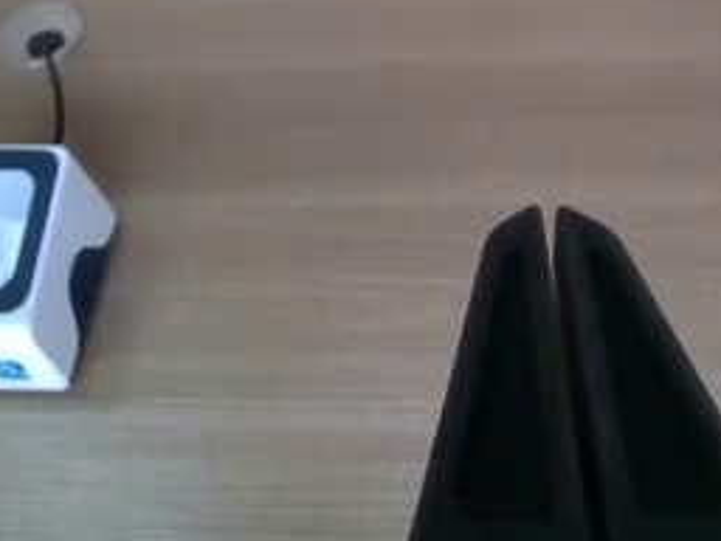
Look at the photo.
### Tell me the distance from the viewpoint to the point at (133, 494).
43.2 cm

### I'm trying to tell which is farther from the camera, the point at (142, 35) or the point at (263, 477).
The point at (142, 35)

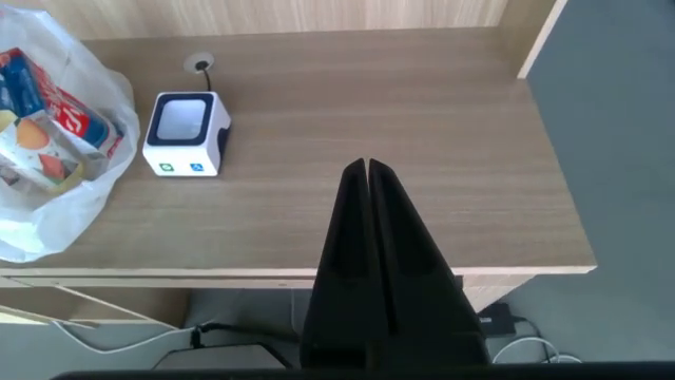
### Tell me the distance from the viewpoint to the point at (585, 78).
154.3 cm

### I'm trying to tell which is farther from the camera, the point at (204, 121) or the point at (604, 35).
The point at (604, 35)

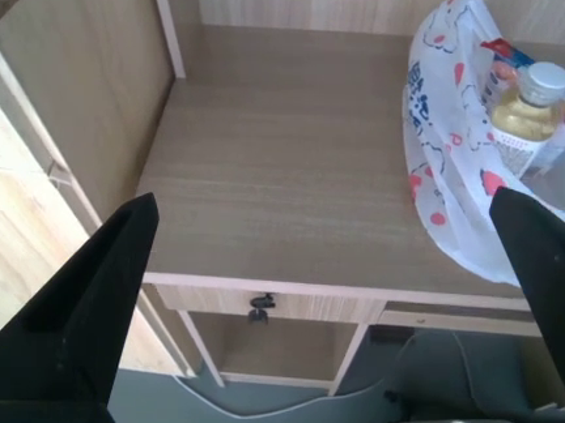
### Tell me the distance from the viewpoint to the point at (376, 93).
64.0 cm

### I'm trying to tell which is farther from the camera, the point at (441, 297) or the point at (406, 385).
The point at (406, 385)

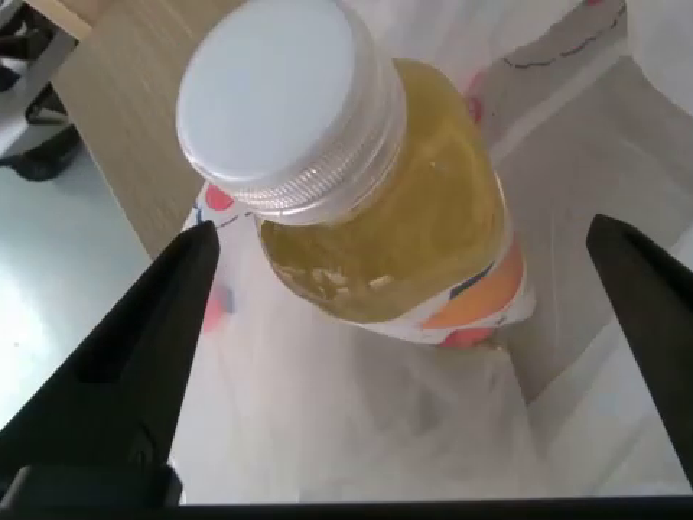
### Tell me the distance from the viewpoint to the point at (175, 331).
9.6 cm

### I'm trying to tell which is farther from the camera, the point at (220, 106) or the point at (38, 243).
The point at (38, 243)

